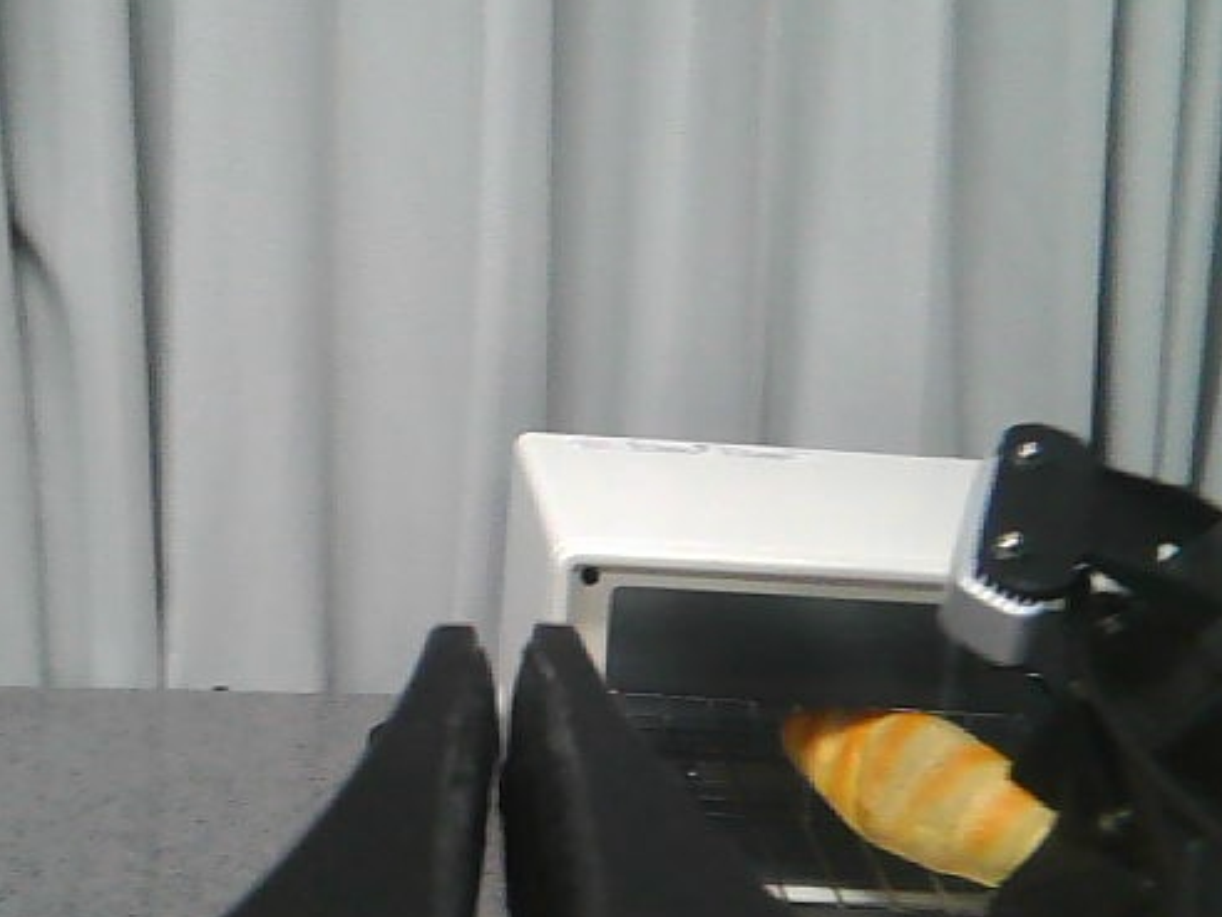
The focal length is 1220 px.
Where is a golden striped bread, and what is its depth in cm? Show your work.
Location: (922, 789)
Endpoints: (874, 844), (950, 722)
Span in the image = sqrt((950 - 874)^2 + (844 - 722)^2) = 144 px
True span ≈ 6.1 cm
Distance from the camera = focal length * true span / span in the image = 1220 * 6.1 / 144 = 51.7 cm
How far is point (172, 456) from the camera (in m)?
0.761
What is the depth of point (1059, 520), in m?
0.311
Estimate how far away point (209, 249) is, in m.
0.733
